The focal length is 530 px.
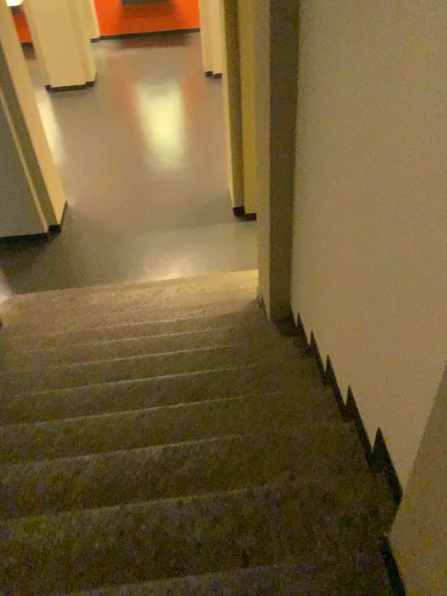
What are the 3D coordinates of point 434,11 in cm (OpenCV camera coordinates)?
(41, -56, 102)

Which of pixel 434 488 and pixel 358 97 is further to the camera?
pixel 358 97

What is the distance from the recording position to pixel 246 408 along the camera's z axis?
7.64 feet

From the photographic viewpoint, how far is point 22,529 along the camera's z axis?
1683mm

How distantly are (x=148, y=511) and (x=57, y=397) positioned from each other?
3.67ft

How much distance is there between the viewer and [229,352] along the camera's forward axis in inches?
119

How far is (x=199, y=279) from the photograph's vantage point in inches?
191

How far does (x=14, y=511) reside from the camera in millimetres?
1829

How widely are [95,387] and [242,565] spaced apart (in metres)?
1.43

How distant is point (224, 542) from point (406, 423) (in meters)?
0.63

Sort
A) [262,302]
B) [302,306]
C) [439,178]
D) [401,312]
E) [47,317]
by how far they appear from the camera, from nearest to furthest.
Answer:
[439,178], [401,312], [302,306], [262,302], [47,317]

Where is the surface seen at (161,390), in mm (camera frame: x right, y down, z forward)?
(-304, 451, 2624)

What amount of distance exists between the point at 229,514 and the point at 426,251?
3.26 feet

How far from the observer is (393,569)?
129 centimetres

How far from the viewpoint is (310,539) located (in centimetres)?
156

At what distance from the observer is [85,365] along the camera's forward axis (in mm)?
3040

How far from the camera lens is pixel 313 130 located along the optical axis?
209 cm

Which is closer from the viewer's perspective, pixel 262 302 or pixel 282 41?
pixel 282 41

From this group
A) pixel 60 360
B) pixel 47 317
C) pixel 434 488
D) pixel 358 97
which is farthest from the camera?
pixel 47 317

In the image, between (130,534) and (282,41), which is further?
(282,41)

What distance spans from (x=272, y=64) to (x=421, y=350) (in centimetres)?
154

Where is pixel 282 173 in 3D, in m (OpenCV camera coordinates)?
(0.30, -0.63, 2.67)

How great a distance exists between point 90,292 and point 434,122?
410 centimetres
